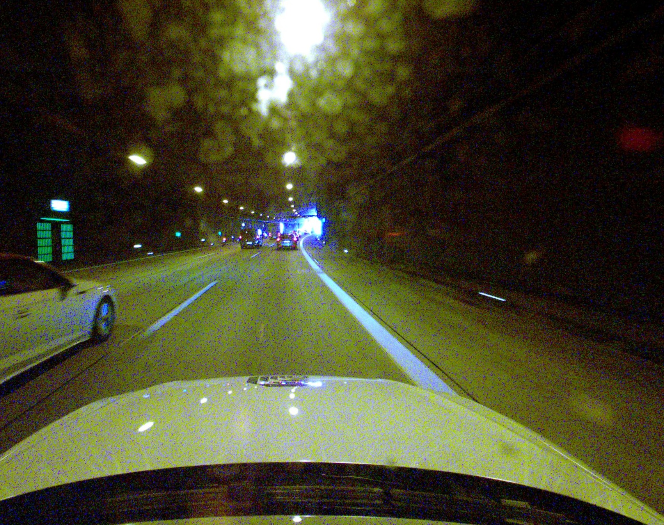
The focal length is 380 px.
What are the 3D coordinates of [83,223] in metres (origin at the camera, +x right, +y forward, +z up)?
(-13.54, 18.68, 2.07)

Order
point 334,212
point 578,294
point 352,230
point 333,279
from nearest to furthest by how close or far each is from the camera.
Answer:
point 578,294, point 333,279, point 352,230, point 334,212

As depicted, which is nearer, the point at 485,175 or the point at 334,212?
the point at 485,175

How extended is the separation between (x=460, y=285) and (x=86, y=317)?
847cm

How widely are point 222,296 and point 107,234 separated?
55.7 ft

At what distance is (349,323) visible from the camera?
6.48 meters

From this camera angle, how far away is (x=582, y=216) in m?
7.18

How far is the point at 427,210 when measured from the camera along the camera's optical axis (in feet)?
45.6

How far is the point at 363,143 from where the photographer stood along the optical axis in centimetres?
1636

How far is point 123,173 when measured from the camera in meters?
18.1

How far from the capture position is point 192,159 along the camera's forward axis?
16.6 meters

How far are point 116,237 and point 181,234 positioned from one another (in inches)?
568

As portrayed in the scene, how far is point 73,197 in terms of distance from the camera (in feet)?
58.4

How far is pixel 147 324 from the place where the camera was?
241 inches

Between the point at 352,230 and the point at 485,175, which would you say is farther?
the point at 352,230

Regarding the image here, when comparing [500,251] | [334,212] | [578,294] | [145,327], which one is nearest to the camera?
[145,327]

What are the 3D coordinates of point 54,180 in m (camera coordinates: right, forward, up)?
(-13.22, 15.98, 3.80)

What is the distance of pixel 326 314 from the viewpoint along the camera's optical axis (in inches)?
284

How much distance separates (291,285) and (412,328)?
17.6 ft

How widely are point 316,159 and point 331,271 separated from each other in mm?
6848

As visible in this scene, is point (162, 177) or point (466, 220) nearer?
point (466, 220)

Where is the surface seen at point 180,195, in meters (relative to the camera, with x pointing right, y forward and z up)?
(-12.99, 30.33, 5.59)

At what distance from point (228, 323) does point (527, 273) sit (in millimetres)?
6399
